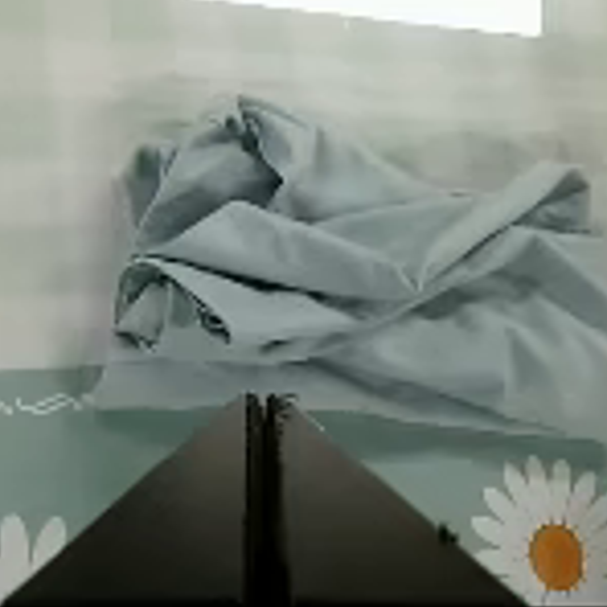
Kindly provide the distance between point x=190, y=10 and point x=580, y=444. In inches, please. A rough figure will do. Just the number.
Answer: 14
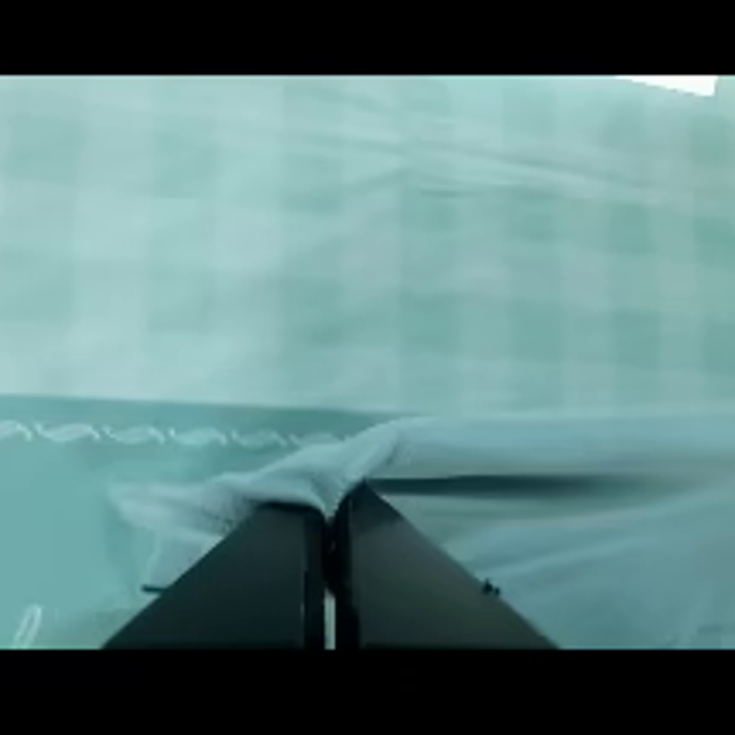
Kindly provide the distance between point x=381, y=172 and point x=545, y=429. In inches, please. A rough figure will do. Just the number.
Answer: 8
